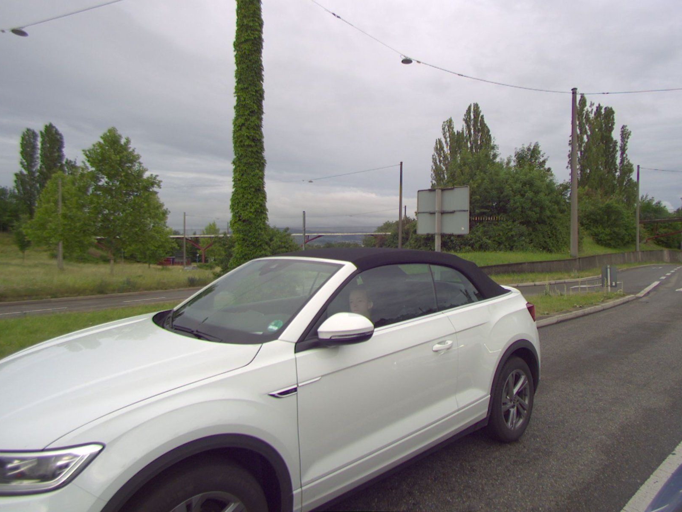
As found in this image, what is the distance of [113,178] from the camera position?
1166 inches

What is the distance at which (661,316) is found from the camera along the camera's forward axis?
32.3 ft

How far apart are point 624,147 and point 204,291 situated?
86.5 meters

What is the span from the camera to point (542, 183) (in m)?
31.9

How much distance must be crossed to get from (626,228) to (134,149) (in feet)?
154

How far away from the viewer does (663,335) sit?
298 inches

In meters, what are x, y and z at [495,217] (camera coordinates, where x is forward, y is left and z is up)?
(33.08, -12.32, 2.94)

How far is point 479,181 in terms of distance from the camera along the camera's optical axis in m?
34.2

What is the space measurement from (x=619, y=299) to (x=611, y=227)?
37819 millimetres

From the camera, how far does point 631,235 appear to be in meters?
49.2

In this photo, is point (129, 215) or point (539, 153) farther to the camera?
point (539, 153)

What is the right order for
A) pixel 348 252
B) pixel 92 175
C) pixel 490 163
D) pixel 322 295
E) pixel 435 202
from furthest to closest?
pixel 490 163
pixel 92 175
pixel 435 202
pixel 322 295
pixel 348 252

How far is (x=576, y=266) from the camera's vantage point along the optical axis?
24.3 m

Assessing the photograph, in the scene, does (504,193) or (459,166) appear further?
(459,166)

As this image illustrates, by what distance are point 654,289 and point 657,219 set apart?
57887mm

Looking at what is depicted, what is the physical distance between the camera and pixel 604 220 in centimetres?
4491

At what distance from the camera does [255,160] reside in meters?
14.4

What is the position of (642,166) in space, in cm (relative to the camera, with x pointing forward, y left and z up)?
(5050, -3719, 1061)

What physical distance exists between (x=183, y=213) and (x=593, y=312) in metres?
75.2

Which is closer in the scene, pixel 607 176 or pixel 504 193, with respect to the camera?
pixel 504 193

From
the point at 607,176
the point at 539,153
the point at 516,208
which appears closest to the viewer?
the point at 516,208

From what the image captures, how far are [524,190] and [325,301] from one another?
32.0 m

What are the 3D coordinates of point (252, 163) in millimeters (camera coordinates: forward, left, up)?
(14434, 2999, 3015)
